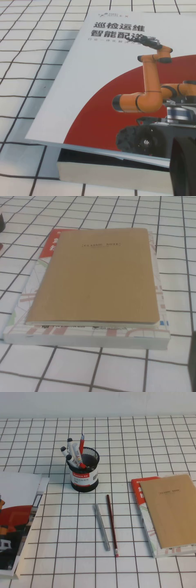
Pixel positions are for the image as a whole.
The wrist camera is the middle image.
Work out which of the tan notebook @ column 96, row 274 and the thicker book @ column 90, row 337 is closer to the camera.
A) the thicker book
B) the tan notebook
A) the thicker book
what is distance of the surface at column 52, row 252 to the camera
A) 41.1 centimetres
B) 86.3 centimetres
A) 41.1 centimetres
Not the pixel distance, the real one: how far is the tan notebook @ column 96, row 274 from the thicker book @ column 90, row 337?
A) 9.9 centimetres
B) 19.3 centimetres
A) 9.9 centimetres
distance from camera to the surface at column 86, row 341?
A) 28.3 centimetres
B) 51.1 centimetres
A) 28.3 centimetres
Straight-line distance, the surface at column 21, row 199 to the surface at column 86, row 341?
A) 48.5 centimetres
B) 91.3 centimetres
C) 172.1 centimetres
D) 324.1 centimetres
A) 48.5 centimetres
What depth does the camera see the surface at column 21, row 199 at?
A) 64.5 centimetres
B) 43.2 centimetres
A) 64.5 centimetres
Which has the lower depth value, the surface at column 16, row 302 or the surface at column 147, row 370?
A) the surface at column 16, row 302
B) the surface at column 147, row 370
B) the surface at column 147, row 370
